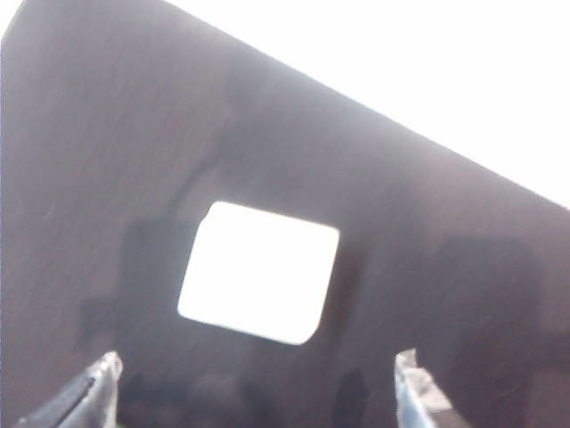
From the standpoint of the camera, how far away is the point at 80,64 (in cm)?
16.3

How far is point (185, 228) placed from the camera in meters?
0.153

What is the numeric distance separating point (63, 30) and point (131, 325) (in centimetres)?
12.1

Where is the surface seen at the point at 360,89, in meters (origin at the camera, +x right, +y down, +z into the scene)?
(0.025, -0.047, 0.152)

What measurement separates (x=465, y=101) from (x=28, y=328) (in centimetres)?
18.5

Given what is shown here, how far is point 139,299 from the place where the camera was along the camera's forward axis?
0.153m

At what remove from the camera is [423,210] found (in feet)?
0.478

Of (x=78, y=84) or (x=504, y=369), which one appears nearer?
(x=504, y=369)

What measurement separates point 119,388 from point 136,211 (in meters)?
0.066

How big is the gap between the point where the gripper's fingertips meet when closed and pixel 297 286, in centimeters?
5.4

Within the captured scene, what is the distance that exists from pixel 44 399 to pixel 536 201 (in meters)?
0.193

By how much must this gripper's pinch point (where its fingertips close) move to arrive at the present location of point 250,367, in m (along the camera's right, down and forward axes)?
(-0.006, 0.017, 0.052)

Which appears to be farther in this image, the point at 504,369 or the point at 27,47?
the point at 27,47

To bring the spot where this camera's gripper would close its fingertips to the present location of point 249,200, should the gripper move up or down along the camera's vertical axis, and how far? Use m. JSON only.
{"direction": "up", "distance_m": 0.044}

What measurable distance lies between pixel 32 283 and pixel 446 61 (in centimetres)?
17.8

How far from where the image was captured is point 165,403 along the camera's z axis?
0.487 ft

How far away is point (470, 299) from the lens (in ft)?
0.465

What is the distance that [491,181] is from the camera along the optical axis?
0.474ft

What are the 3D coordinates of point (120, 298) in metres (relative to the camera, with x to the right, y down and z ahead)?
(-0.065, 0.031, 0.153)

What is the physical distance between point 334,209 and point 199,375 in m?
0.078

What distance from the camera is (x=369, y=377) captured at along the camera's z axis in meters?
0.143

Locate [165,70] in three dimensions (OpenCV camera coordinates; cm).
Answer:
(-5.0, -5.6, 15.9)

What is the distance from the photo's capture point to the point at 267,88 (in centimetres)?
15.4

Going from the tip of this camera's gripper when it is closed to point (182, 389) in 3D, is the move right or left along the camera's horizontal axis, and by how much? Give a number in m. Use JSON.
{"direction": "left", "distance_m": 0.031}
